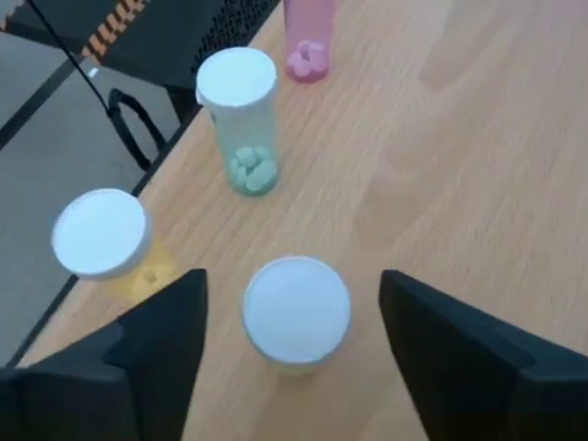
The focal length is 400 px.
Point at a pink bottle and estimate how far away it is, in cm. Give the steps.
Position in the image: (309, 36)
Opposite edges: (287, 41), (330, 41)
Apparent span = 330 - 287 = 43 px
True span: about 2.1 cm
Distance = focal length * true span / apparent span = 400 * 2.1 / 43 = 19.5 cm
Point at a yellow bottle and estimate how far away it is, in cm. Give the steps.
Position in the image: (102, 233)
Opposite edges: (72, 271), (151, 225)
Apparent span = sqrt((151 - 72)^2 + (271 - 225)^2) = 91 px
True span: about 2.4 cm
Distance = focal length * true span / apparent span = 400 * 2.4 / 91 = 10.5 cm
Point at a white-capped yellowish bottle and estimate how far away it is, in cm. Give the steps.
Position in the image: (295, 310)
Opposite edges: (241, 311), (350, 311)
Apparent span = 350 - 241 = 109 px
True span: about 2.6 cm
Distance = focal length * true span / apparent span = 400 * 2.6 / 109 = 9.5 cm
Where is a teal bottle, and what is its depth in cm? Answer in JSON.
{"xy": [238, 116], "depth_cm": 13.5}
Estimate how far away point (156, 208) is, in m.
0.179
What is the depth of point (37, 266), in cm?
115.3
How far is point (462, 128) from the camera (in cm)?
18.7
